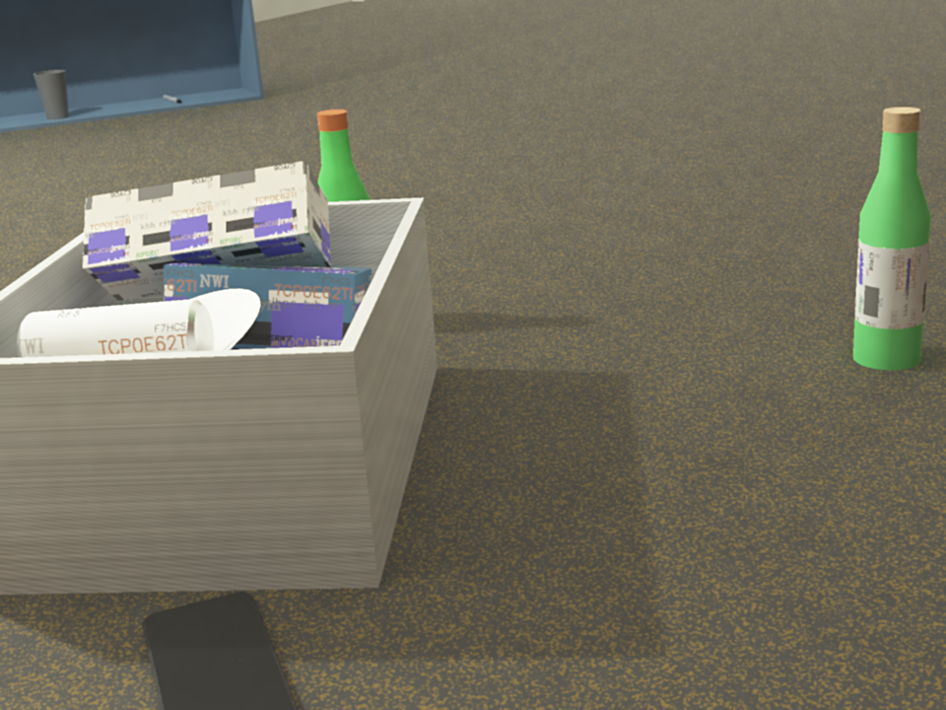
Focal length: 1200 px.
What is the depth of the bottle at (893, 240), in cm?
107.6
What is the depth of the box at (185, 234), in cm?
101.5
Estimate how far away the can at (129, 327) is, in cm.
85.8
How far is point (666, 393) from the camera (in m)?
1.080
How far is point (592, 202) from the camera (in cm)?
175.6
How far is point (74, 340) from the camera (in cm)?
87.0
